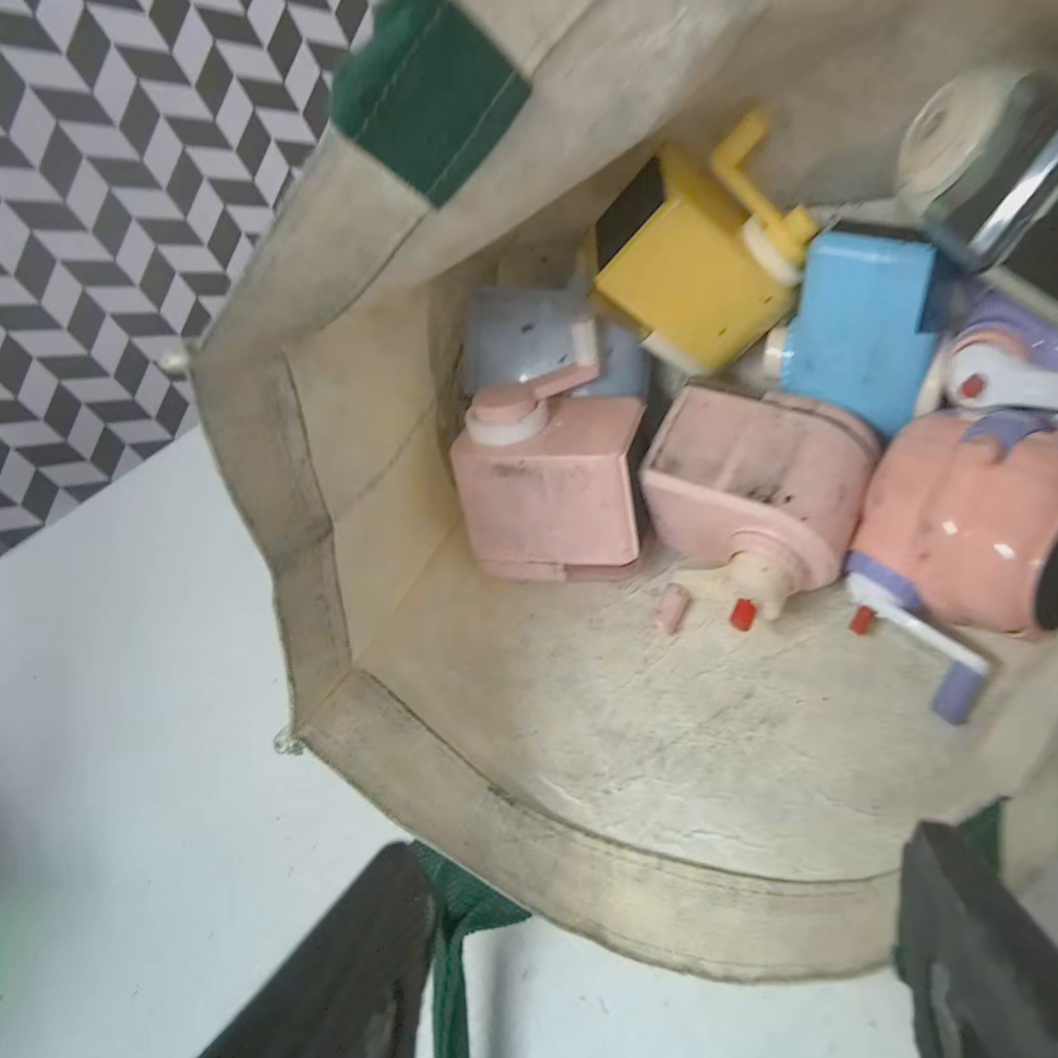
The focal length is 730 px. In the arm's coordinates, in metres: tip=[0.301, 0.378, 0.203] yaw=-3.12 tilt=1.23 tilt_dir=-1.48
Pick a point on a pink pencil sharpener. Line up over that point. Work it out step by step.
Pink pencil sharpener: pixel (757, 469)
Going straight down, the gripper lands at: (716, 1053)
Offset right in the picture ≈ 0.039 m
Offset up in the picture ≈ 0.158 m
Picture right, in the arm's axes = (cos(yaw), sin(yaw)) = (cos(-3.12), sin(-3.12)) = (-1.000, -0.022)
Picture up, in the arm's axes = (-sin(yaw), cos(yaw)) = (0.022, -1.000)
Move = offset right · picture right + offset up · picture up = 0.039 · (-1.000, -0.022) + 0.158 · (0.022, -1.000) = (-0.036, -0.159) m
New position = tip + move = (0.301, 0.378) + (-0.036, -0.159) = (0.265, 0.219) m
Length of the move = √((-0.036)² + (-0.159)²) = 0.163 m
Already lined up (within 0.02 m)? 0.163 ≥ 0.02, so no
